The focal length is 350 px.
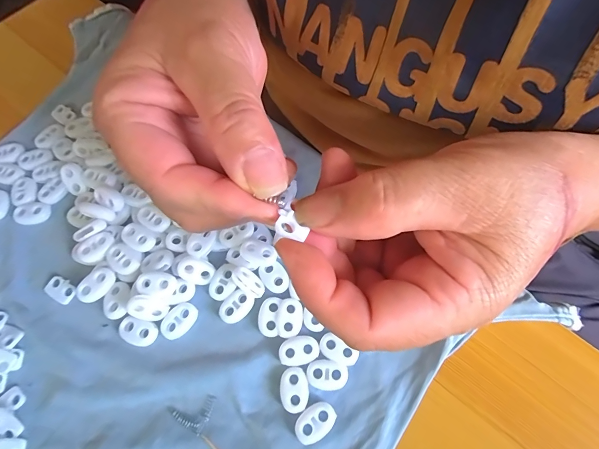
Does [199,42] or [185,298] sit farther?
[185,298]

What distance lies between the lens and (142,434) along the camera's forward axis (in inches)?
7.44

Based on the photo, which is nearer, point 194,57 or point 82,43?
point 194,57

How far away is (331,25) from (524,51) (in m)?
0.09

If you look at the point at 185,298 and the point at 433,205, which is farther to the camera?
the point at 185,298

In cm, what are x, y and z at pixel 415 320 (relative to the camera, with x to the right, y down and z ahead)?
(3.6, 3.0, 10.4)

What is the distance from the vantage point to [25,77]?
37.1 centimetres

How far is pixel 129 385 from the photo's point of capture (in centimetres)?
19.7

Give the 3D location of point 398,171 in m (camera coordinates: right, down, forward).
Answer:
(0.033, -0.018, 0.112)

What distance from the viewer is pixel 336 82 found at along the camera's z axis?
0.615 feet

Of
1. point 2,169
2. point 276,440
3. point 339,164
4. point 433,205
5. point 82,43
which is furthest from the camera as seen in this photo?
point 82,43

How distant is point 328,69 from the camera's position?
7.36 inches

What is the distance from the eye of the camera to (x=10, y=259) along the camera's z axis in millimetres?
234

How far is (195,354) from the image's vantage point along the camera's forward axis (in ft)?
0.66

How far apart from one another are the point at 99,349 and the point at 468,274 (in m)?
0.20

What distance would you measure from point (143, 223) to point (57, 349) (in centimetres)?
8.5

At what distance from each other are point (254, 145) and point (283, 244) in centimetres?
3.6

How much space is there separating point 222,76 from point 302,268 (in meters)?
0.07

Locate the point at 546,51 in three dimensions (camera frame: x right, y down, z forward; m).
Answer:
(0.100, -0.070, 0.133)

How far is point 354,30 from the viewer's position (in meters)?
0.17

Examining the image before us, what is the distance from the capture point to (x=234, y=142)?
12.0 centimetres

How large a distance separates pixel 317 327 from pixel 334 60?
14.8 cm

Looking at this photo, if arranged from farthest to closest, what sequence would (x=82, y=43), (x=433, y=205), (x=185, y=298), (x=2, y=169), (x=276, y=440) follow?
1. (x=82, y=43)
2. (x=2, y=169)
3. (x=185, y=298)
4. (x=276, y=440)
5. (x=433, y=205)
